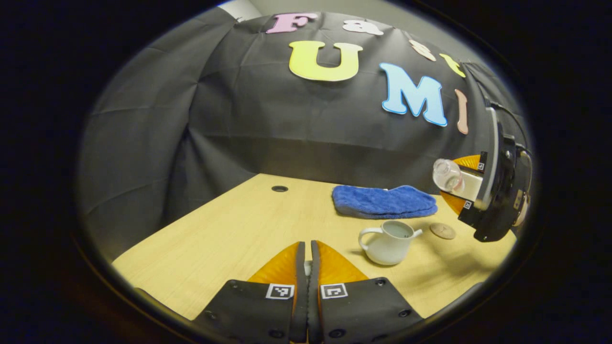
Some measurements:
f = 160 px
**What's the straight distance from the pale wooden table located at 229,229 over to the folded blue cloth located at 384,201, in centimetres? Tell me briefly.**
Close to 41 cm.

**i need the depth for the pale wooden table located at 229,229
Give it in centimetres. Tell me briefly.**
Around 25 cm.

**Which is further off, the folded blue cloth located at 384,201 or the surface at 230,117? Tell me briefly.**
The surface at 230,117, it's more distant.

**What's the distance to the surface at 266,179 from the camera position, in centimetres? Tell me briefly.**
61 cm, roughly.

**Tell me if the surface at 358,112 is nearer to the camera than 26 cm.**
no

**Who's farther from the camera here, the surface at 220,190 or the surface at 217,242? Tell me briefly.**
Farther: the surface at 220,190

